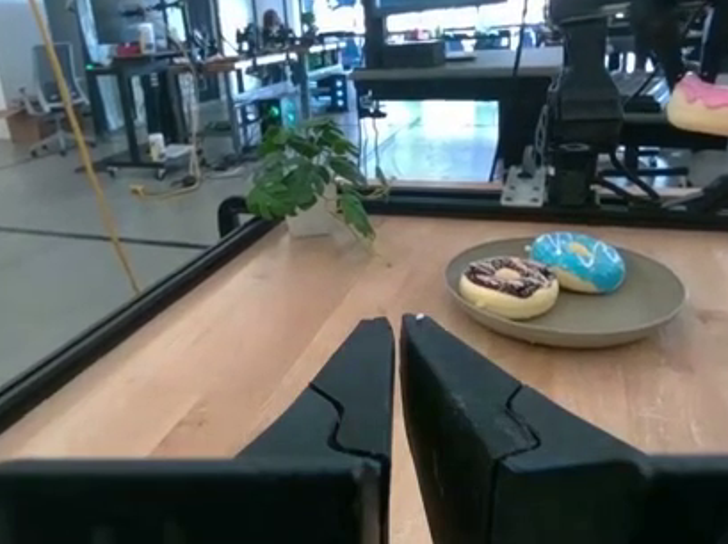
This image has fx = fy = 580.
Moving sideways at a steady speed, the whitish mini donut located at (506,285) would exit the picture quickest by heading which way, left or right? right
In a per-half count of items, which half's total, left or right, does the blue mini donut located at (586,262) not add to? left
